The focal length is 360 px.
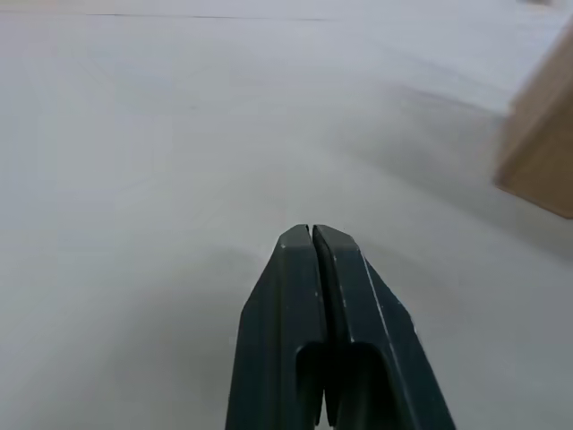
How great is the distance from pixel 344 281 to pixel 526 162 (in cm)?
13.0

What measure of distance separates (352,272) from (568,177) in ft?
0.436

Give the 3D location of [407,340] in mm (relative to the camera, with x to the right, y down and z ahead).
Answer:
(21, 21, 60)

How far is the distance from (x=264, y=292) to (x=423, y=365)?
0.100 ft

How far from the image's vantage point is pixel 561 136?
134mm

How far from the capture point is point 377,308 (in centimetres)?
6.3

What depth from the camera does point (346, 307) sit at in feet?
0.201

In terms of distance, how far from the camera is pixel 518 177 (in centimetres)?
15.7

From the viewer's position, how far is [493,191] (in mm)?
167

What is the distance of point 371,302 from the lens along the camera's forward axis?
6.4 cm

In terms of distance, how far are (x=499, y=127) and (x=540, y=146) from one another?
0.074 metres

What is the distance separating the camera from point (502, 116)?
0.215m

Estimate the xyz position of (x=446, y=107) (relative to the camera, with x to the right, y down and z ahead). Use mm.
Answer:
(98, -67, 213)

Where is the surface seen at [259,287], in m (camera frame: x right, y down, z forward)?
(-0.005, 0.014, 0.071)

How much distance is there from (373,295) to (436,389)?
0.059 ft

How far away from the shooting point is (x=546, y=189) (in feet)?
0.504

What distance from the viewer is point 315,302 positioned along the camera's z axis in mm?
62
